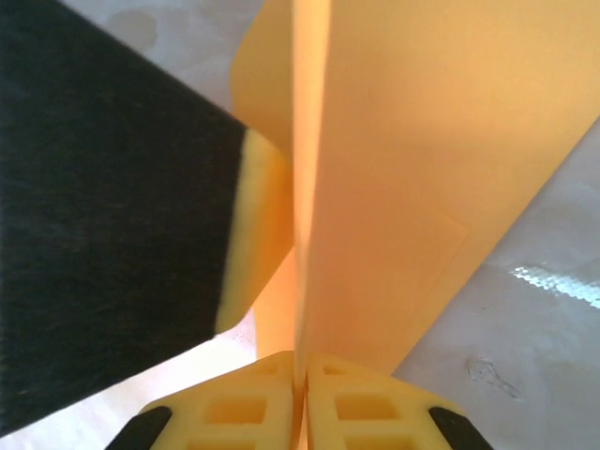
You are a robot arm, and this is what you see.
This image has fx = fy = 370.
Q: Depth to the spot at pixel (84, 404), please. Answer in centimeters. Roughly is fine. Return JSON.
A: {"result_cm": 14}
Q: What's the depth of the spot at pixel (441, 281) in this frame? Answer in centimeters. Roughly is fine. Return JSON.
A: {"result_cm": 10}
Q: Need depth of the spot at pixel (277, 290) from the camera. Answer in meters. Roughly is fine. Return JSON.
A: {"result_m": 0.11}
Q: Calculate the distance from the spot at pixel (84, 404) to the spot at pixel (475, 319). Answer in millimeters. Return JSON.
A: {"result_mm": 144}
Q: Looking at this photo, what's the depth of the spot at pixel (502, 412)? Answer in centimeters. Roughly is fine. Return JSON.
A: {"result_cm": 9}
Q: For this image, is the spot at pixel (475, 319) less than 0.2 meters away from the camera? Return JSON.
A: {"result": true}
